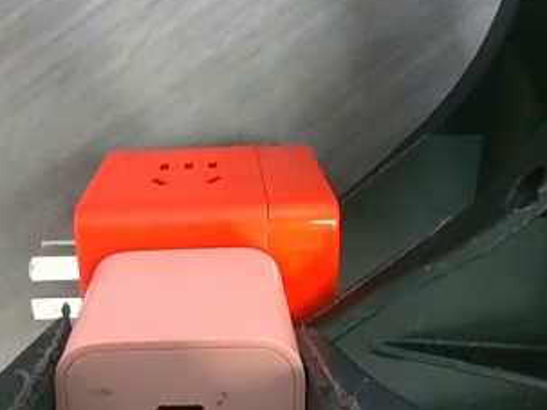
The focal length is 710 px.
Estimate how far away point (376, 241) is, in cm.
21.1
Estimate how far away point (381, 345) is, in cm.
15.0
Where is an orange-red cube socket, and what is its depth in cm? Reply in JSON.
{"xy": [264, 197], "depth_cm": 16.1}
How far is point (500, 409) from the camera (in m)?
0.149
